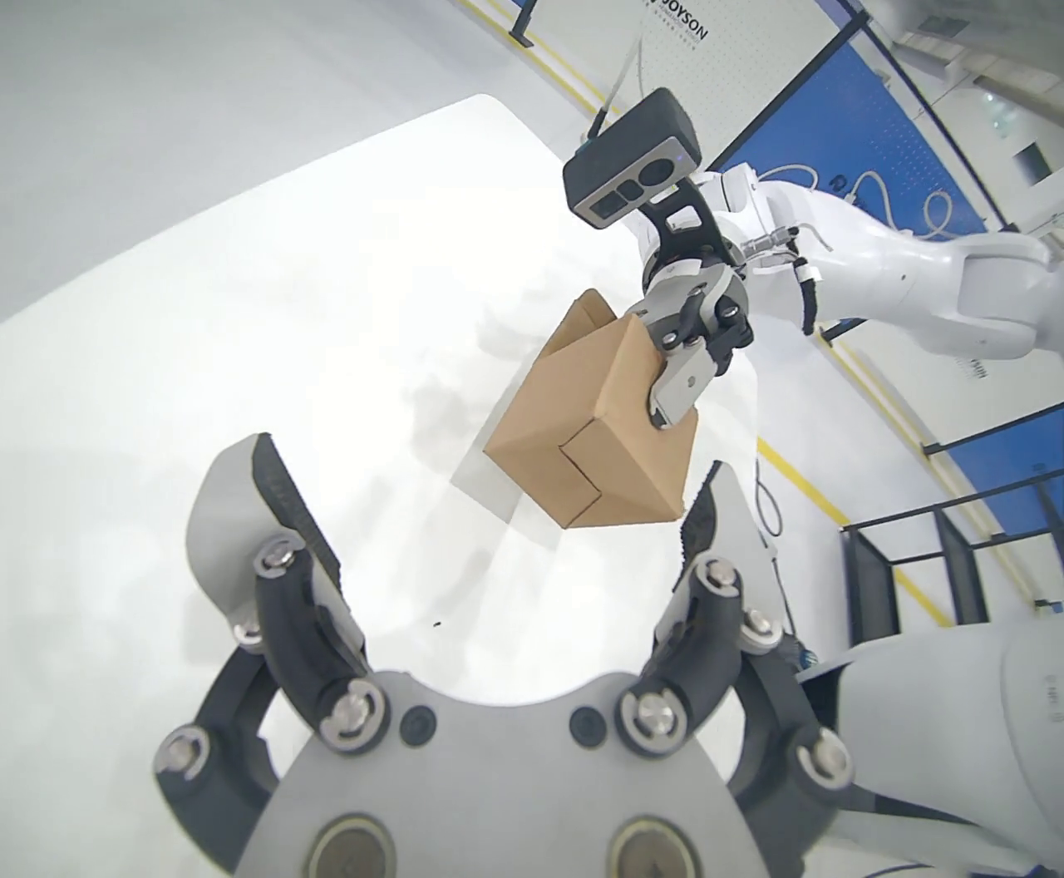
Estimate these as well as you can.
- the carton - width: 10.5 cm
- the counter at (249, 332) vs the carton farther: the counter
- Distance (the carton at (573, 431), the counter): 21.6 cm
